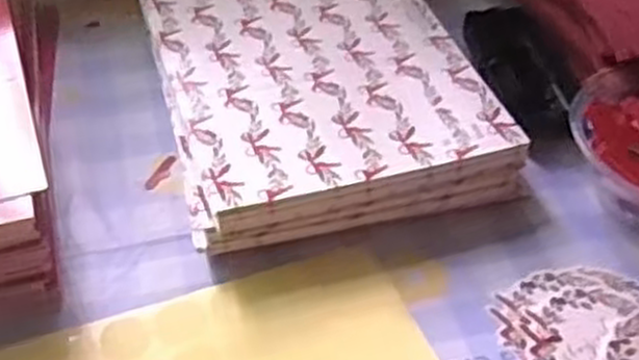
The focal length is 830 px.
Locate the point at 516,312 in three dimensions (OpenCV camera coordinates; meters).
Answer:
(0.099, 0.067, 0.421)

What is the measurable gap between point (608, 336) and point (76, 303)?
26.3 centimetres

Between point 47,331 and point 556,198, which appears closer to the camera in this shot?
point 47,331

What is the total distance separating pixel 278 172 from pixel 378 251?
0.068m

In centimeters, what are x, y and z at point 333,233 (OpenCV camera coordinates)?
(0.7, 2.8, 44.5)

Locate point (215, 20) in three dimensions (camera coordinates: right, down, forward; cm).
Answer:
(-6.6, -10.1, 52.3)

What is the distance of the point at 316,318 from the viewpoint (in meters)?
0.418

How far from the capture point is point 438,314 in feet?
1.375

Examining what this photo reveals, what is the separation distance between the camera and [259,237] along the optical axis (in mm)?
429

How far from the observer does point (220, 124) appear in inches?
17.85

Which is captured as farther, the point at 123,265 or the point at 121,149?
the point at 121,149

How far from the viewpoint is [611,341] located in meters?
0.405

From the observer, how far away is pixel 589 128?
1.517 ft

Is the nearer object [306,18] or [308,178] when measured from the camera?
[308,178]

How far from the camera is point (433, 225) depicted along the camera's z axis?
0.454 metres

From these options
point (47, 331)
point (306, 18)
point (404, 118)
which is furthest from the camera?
point (306, 18)

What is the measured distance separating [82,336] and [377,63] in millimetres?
230

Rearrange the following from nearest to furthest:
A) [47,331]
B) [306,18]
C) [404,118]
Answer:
1. [47,331]
2. [404,118]
3. [306,18]

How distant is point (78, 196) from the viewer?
0.469 m

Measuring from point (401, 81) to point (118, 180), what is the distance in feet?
0.571

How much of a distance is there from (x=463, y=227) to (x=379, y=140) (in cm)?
6.7

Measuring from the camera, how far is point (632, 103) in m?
0.478

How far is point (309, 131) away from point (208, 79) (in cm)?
7.1
